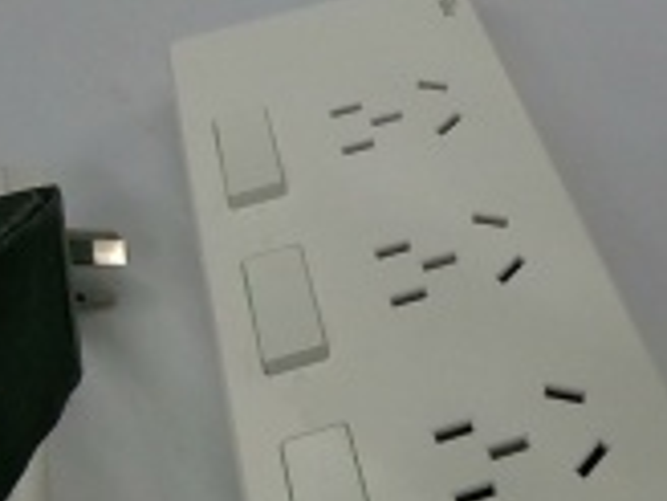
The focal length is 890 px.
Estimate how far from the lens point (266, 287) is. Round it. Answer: 20 centimetres.
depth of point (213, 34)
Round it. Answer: 25 centimetres.
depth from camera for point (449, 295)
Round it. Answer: 19 centimetres.
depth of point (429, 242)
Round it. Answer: 20 centimetres.
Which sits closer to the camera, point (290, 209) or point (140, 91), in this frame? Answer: Point (290, 209).
